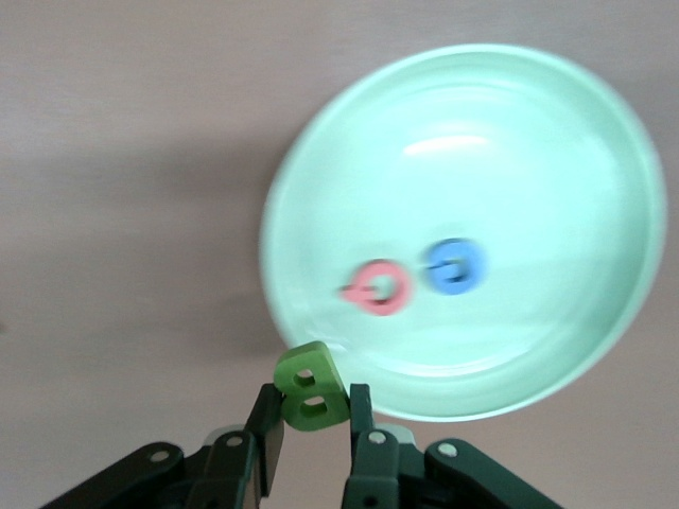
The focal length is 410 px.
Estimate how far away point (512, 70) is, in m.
0.188
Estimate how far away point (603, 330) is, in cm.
22.1
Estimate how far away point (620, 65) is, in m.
0.203
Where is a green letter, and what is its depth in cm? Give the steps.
Position in the image: (310, 387)
Opposite edges: (295, 347), (322, 429)
Apparent size = √((322 - 295)² + (429 - 347)²) = 86 px
Physical size ≈ 3.2 cm
Distance = focal length · physical size / apparent size = 410 · 3.2 / 86 = 15.3 cm
